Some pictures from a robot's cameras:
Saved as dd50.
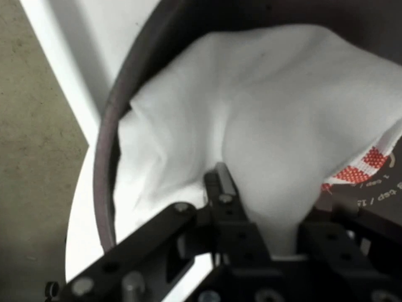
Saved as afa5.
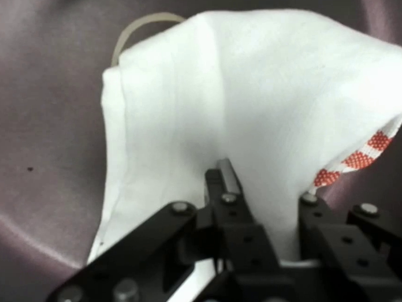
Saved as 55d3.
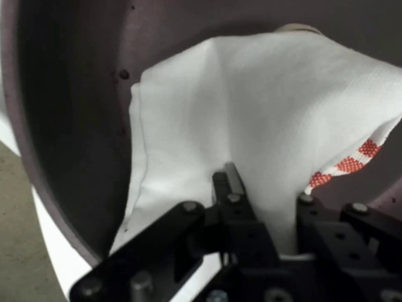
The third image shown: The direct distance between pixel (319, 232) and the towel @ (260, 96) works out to 71 mm.
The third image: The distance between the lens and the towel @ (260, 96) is 147 mm.
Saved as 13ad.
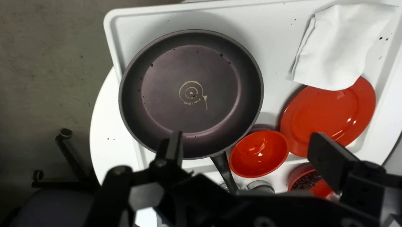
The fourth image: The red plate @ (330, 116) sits 638 mm from the camera.
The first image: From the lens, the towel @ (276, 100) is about 140 mm away.
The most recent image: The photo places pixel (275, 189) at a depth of 742 mm.
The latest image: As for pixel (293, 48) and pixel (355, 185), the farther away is pixel (293, 48).
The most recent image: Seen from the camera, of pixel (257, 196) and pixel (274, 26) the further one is pixel (274, 26).
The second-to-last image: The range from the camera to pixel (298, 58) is 145 mm.
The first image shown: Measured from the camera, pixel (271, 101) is 141 mm away.
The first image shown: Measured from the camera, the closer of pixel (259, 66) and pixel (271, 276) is pixel (271, 276).
